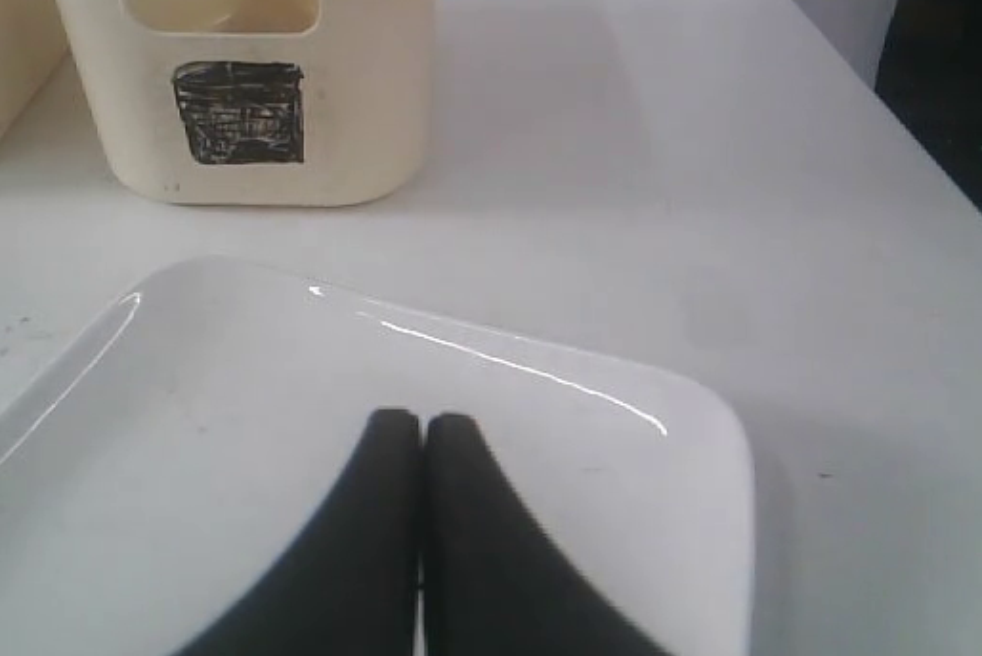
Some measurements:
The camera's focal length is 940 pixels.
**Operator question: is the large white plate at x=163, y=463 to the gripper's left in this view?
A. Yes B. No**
A

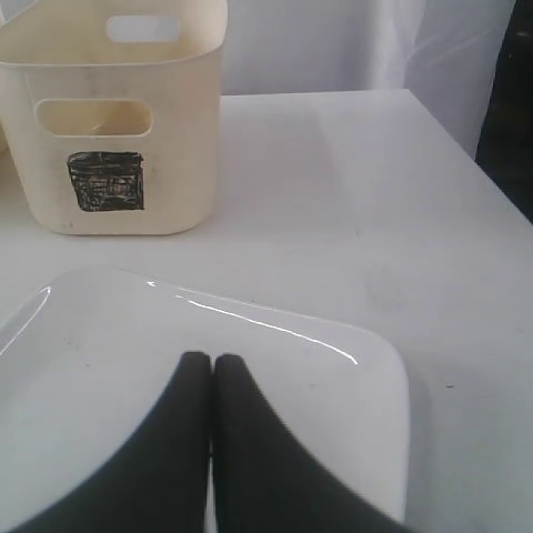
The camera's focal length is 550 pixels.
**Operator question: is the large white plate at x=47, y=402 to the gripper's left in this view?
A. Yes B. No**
A

